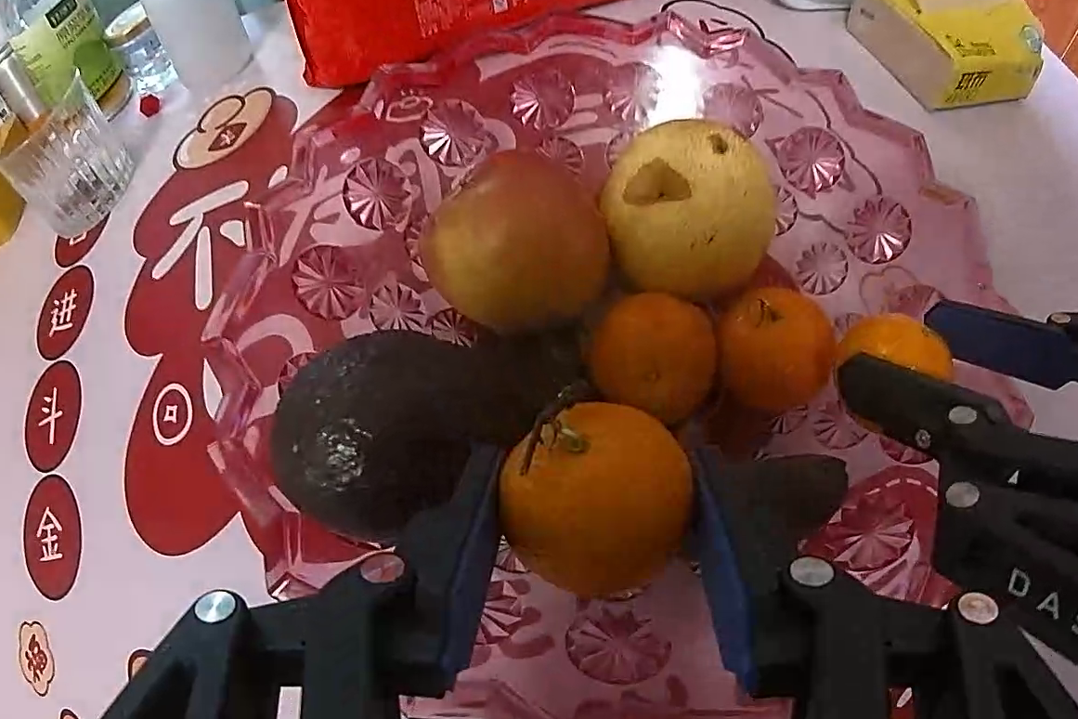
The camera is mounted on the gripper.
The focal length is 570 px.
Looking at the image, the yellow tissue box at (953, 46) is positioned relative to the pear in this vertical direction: up.
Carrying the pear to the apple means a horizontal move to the left in the frame.
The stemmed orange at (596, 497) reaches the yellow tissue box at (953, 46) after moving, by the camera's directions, 231 mm right, 204 mm up and 182 mm forward.
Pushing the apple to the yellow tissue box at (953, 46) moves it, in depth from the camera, farther
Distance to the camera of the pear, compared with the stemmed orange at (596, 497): farther.
